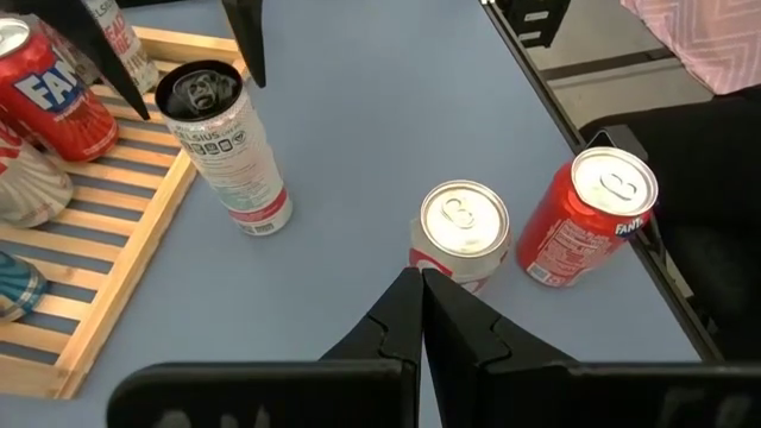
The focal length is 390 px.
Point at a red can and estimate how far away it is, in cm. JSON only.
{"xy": [592, 209], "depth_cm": 24.8}
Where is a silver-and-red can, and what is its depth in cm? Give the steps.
Pixel: (460, 227)
Opposite edges: (420, 213), (507, 251)
Span in the image = √((507 - 420)² + (251 - 213)²) = 95 px
Physical span ≈ 5.9 cm
Distance = focal length · physical span / span in the image = 390 · 5.9 / 95 = 24.2 cm
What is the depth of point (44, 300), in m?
0.318
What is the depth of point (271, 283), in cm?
33.8
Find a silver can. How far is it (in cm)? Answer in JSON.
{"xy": [209, 114], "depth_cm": 23.6}
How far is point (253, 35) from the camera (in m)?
0.217
